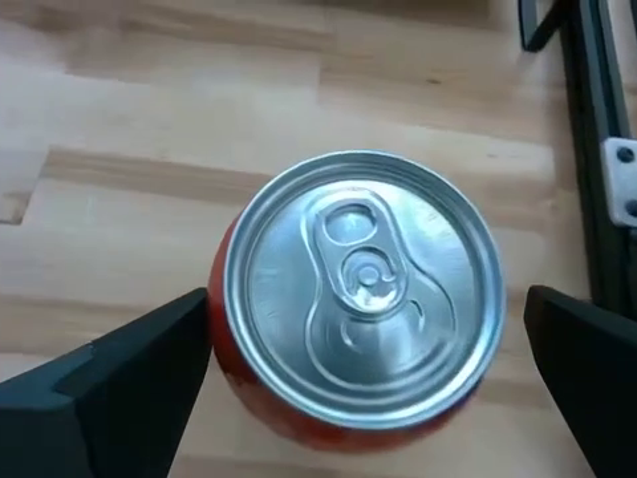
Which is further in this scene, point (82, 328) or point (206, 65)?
point (206, 65)

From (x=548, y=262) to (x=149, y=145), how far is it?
21.6 cm

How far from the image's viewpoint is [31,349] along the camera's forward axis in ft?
0.62

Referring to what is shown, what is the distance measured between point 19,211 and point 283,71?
155 mm

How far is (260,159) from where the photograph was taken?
0.23 m

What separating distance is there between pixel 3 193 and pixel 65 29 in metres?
0.10

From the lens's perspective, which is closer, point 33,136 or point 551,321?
point 551,321

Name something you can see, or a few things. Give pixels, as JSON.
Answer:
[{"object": "red can", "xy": [361, 312]}]

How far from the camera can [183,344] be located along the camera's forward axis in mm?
89

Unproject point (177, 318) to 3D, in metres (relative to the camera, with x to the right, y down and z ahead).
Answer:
(-0.028, 0.016, 0.087)

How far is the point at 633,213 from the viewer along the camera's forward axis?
8.25 inches

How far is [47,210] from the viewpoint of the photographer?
8.33 inches

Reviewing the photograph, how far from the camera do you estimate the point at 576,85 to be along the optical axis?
0.26 m

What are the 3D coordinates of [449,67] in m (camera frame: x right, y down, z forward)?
(0.081, -0.107, 0.264)

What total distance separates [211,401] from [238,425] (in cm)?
1.5

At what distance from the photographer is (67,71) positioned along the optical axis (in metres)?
0.24

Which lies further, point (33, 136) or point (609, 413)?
point (33, 136)

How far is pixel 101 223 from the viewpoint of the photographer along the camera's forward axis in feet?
0.69
